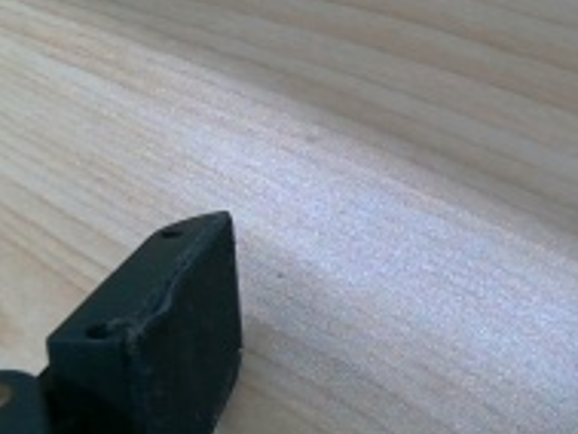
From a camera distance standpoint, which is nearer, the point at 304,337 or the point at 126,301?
the point at 126,301

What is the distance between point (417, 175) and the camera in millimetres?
118

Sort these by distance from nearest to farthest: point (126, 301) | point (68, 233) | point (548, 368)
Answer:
point (126, 301) → point (548, 368) → point (68, 233)

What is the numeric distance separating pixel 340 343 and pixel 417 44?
0.065m

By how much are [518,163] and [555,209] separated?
0.037 ft

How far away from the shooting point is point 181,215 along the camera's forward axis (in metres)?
0.121

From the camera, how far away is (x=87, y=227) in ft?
0.402

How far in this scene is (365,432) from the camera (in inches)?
3.82

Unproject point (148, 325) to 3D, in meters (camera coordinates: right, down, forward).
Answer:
(-0.013, 0.011, 0.067)

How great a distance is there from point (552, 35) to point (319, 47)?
48 millimetres

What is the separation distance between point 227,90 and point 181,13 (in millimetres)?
24

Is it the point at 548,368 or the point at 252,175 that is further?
the point at 252,175

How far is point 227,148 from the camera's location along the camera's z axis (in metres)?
0.127

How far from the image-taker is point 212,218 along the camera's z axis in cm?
9.1

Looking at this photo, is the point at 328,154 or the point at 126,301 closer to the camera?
the point at 126,301

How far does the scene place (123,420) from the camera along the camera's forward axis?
2.58 inches

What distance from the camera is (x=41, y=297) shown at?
4.60 inches

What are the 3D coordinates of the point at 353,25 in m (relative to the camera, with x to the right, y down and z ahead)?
(0.014, -0.040, 0.139)

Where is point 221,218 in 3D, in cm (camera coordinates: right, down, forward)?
(-0.8, 0.0, 9.1)

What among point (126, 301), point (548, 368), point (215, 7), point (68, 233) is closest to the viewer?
point (126, 301)

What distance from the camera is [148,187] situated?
12.5cm

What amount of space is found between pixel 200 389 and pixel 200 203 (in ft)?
0.161

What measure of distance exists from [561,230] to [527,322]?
0.061ft
